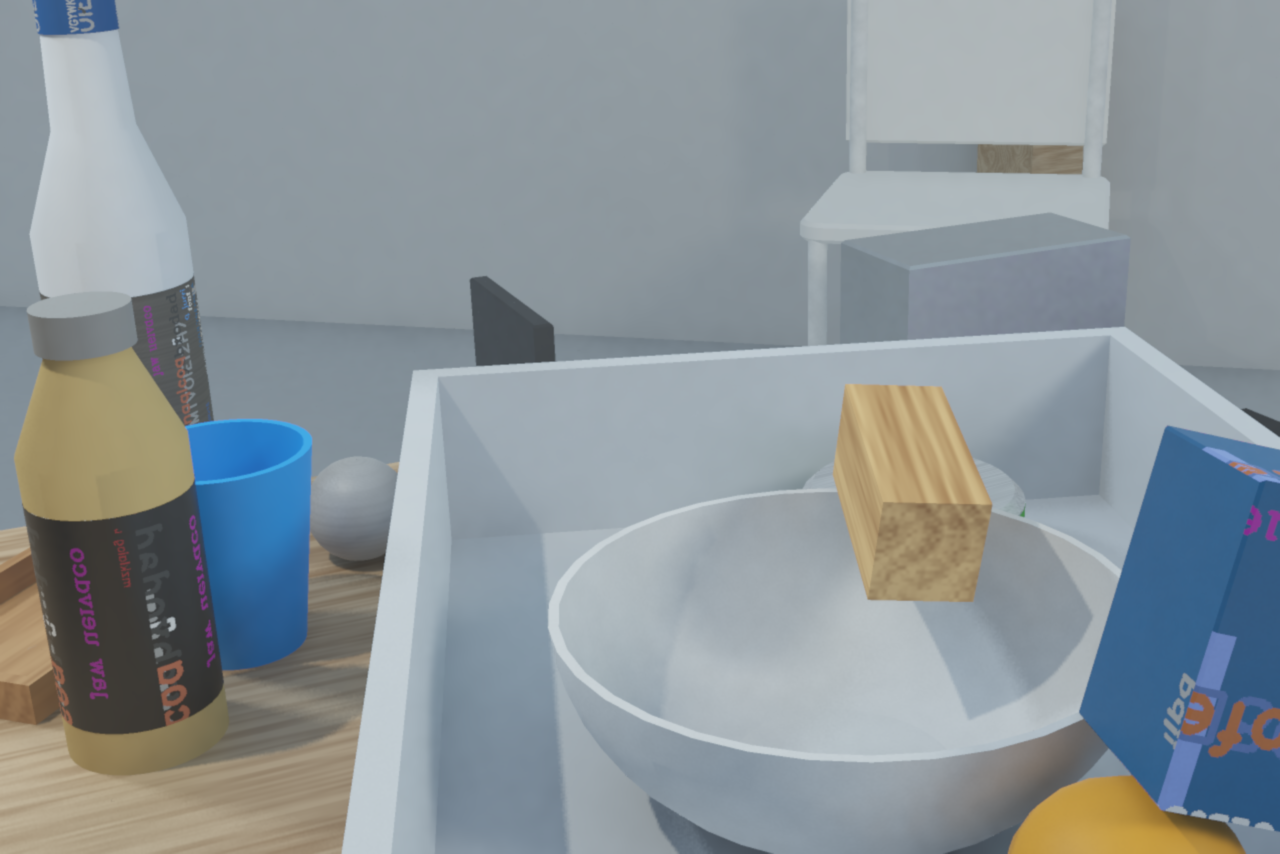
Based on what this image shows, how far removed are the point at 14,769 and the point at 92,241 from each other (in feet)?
0.672

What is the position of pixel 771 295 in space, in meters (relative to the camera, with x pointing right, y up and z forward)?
(0.274, 0.274, 3.233)

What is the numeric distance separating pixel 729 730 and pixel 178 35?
10.664ft

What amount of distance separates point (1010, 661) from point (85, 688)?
0.291 m

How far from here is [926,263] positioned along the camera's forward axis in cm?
189.9

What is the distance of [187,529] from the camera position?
48.4cm

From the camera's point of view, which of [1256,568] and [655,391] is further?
[655,391]

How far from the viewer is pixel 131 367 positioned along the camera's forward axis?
470mm

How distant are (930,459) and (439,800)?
0.596 feet

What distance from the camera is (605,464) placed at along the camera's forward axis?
64.5cm

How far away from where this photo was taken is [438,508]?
57.1cm

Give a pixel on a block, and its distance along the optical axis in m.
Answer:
[910,494], 0.456 m

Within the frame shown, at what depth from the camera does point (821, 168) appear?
311.3 cm

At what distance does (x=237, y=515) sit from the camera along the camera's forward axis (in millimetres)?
529

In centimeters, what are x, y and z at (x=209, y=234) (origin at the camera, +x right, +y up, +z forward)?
(-99.0, 44.3, 356.4)

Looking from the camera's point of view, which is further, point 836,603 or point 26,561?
point 26,561

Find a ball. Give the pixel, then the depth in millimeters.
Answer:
[353,507], 617 millimeters

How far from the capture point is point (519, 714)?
0.514m

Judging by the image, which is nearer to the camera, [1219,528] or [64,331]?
[1219,528]
